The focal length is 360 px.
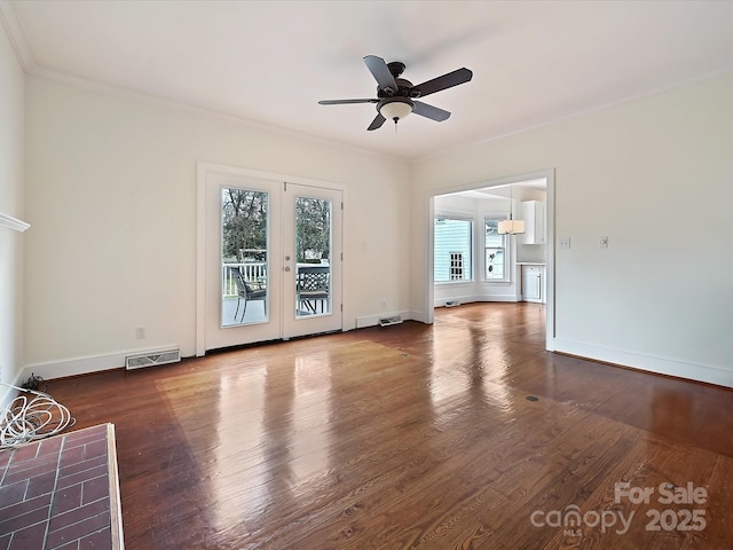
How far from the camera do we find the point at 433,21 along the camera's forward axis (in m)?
2.47

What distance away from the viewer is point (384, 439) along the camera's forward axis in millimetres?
2248

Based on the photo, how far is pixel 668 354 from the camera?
11.3ft

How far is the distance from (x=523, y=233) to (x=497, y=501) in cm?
763

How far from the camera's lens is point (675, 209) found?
3.35m

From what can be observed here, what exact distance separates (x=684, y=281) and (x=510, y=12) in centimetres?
286

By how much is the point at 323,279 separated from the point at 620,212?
3.62m

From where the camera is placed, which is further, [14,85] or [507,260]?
[507,260]

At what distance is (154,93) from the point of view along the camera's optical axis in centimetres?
360

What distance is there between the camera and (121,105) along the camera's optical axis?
3.54m

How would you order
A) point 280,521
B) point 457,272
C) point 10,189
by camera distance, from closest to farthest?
point 280,521
point 10,189
point 457,272

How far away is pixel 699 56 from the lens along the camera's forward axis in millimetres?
2891

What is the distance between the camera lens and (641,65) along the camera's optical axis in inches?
119

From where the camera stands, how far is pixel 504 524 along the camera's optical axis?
154 centimetres

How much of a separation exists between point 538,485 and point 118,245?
4.01 m

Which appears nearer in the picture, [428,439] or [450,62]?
[428,439]

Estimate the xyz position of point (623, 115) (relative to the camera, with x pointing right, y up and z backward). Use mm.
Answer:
(2631, 1635, -3654)

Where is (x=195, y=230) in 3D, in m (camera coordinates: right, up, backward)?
(-1.92, 0.49, -4.01)

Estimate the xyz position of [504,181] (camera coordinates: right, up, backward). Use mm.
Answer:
(1835, 1241, -4750)

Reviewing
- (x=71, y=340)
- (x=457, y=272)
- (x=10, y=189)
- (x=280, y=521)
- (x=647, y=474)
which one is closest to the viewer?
(x=280, y=521)

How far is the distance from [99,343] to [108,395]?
0.82 metres

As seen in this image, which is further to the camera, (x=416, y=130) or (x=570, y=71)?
(x=416, y=130)

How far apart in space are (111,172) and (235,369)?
2.29 metres
